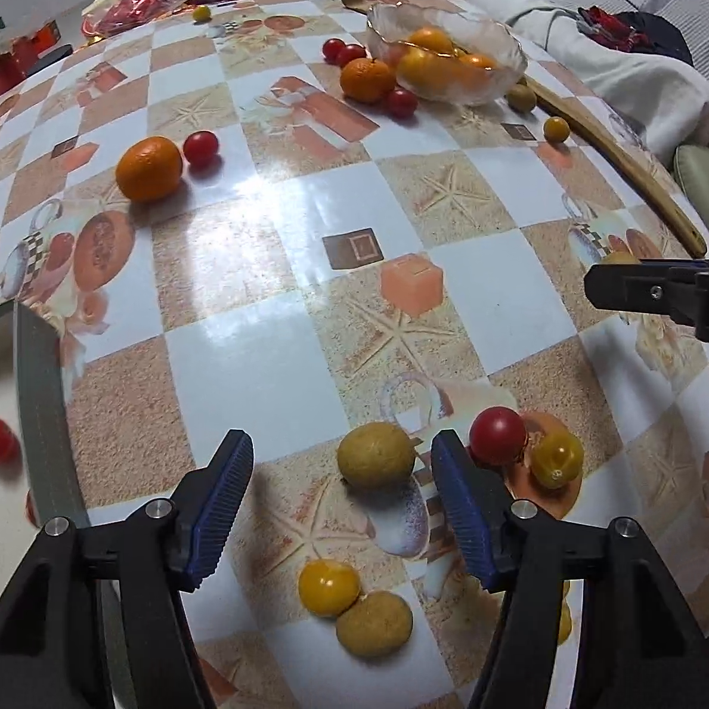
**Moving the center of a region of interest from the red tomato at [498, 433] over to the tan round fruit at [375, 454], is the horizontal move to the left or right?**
left

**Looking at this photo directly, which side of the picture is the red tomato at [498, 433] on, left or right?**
right

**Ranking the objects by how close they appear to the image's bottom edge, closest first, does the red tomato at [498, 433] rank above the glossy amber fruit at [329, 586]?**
no

